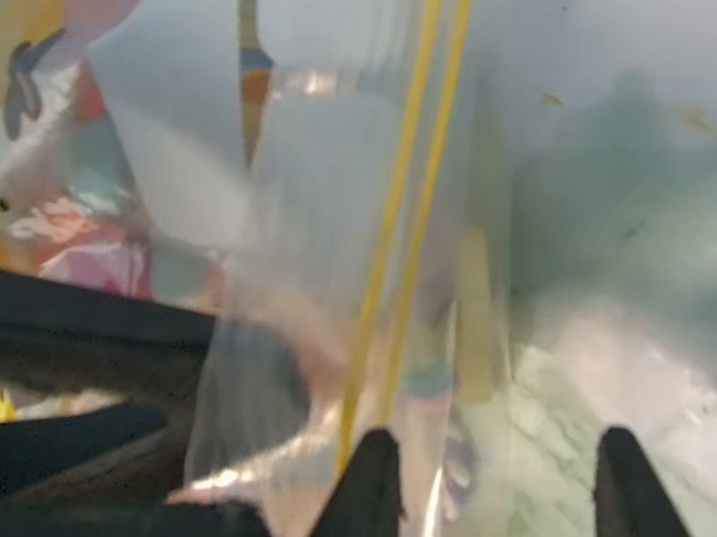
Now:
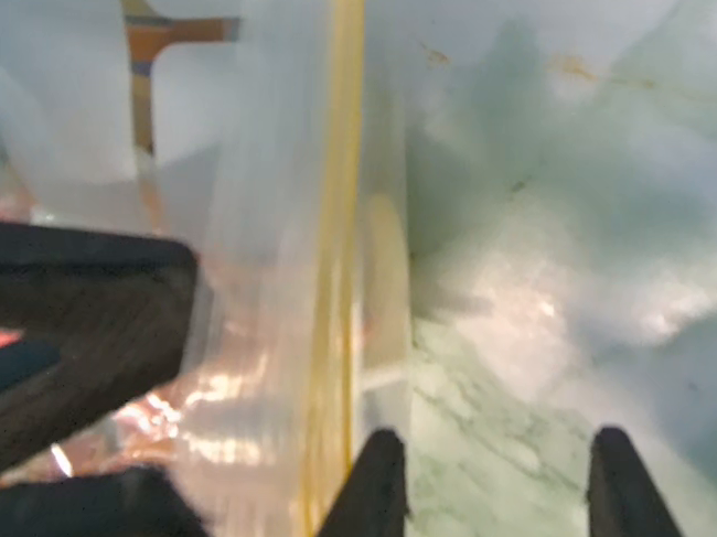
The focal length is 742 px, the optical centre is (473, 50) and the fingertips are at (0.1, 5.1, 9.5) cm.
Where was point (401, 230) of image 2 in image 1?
[499, 270]
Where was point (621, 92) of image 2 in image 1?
out of view
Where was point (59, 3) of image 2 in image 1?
[188, 45]
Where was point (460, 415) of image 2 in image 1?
[559, 454]
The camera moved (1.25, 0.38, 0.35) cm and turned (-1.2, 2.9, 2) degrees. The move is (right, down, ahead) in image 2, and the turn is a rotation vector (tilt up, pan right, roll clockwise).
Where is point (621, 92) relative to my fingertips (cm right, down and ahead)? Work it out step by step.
Same point in image 1: out of view, so can't triangulate
Depth ≈ 10.2 cm
Right of the camera = (x - centre x) · depth / focal length = (621 - 473) · 10.2 / 742 = 2.0 cm
Down from the camera = (y - centre y) · depth / focal length = (92 - 50) · 10.2 / 742 = 0.6 cm
From the fingertips = (right, down, depth) - fingertips = (2.0, 0.6, 10.2) - (0.1, 5.1, 9.5) = (1.9, -4.5, 0.7) cm
Between the fingers? no
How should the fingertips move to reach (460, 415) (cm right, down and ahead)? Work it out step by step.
Same point in image 1: (559, 454)
Lens distortion: small
With the camera's turn undone = (559, 454) rotated by (1.2, -2.9, -2) degrees = (534, 430)
Parallax in x = 534 - 460 = 74 px
Pixels from centre = 534 - 473 = 61 px
Depth = (focal length · move right - pixels from centre · move ahead) / parallax = (742 · 1.25 - 61 · 0.35) / 74 = (927.5 - 21.35) / 74 = 906.15 / 74 = 12.2 cm
Right of the camera ≈ -0.2 cm
Down from the camera ≈ 5.7 cm
From the fingertips = (right, down, depth) - fingertips = (-0.2, 5.7, 12.2) - (0.1, 5.1, 9.5) = (-0.3, 0.6, 2.7) cm
Between the fingers? no
